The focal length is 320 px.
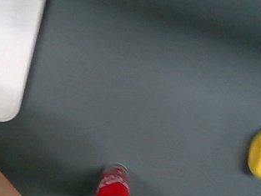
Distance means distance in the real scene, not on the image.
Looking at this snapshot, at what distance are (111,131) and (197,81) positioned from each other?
183mm

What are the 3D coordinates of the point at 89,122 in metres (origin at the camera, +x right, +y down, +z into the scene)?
(-0.078, 0.046, 0.602)

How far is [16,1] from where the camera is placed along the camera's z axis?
23.08 inches

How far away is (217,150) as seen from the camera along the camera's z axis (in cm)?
60.8

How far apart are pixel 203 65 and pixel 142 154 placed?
19.7 cm

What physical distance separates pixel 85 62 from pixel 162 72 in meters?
0.14

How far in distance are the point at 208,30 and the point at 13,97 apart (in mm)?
375

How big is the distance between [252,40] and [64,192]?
1.464ft

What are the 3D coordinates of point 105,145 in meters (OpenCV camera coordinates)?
(-0.048, 0.091, 0.605)

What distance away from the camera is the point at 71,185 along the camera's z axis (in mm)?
609

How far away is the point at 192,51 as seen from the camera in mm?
596

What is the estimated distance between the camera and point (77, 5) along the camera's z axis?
0.59 meters

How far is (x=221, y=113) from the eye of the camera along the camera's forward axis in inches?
23.76

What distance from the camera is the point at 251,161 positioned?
1.927ft

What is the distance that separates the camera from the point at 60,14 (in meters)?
0.59

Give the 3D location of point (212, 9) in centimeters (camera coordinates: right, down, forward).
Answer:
(14.1, -15.3, 59.2)

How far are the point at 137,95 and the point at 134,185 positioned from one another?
17.4 centimetres

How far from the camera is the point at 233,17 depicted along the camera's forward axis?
0.59 meters
